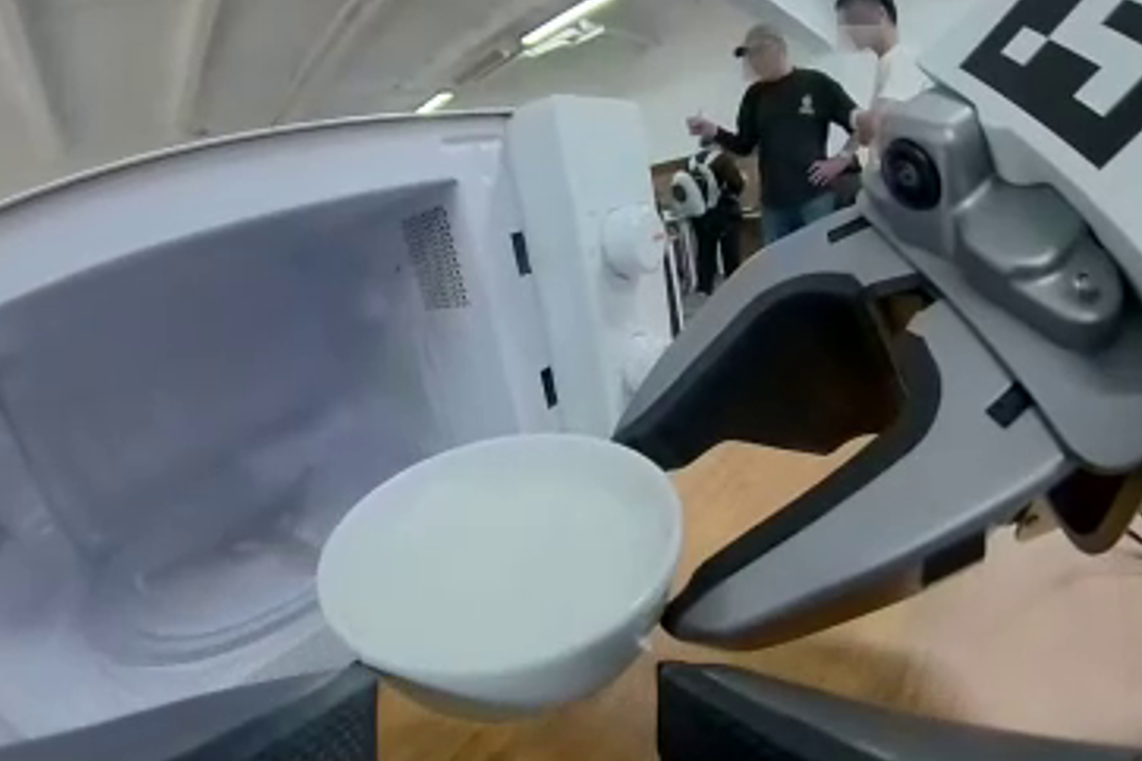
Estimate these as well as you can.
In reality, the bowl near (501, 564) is 8.6 centimetres wide.
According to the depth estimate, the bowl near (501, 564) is 11.8 centimetres from the camera.
